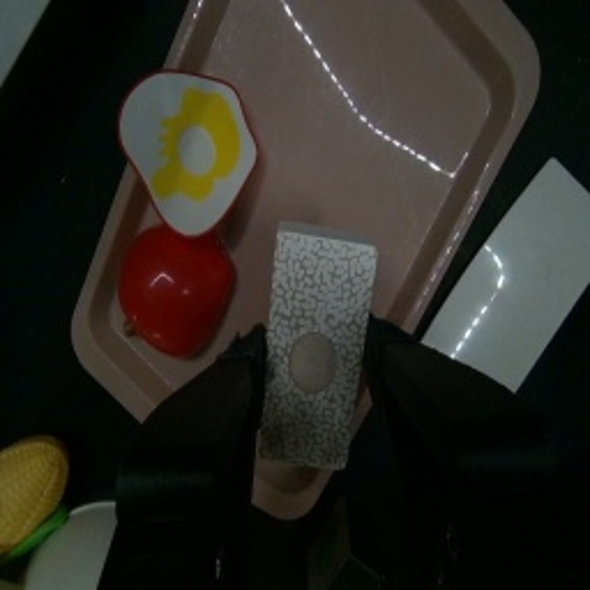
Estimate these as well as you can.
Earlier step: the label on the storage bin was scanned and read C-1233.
1. Need depth of the point at <28, 443> from the camera. Reply in plain English.
As far as I can tell, the point at <28, 443> is 8.4 inches from the camera.
2. Ranking the point at <86, 432> and the red tomato at <174, 282> by distance from the camera, which comes out farther? Reply in plain English.
Between the red tomato at <174, 282> and the point at <86, 432>, the one that lies farther from the camera is the point at <86, 432>.
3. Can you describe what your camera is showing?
In dim light, a black gripper is around a speckled box over a pink tray that also holds a red toy fruit or vegetable and a white and yellow egg-like piece, with a pale flat item and a yellow toy corn nearby.
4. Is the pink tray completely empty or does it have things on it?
It has things on it
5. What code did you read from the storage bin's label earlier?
C-1233
6. Which one's nearer, the grey speckled packet at <314, 342> or the pink tray at <392, 139>? Reply in plain English.
Looking at the grey speckled packet at <314, 342> and the pink tray at <392, 139>, what sits nearer the lens is the grey speckled packet.
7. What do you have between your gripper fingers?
A speckled grey and white box
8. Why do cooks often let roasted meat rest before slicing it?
Resting helps the meat hold on to more of its juices when it is cut.
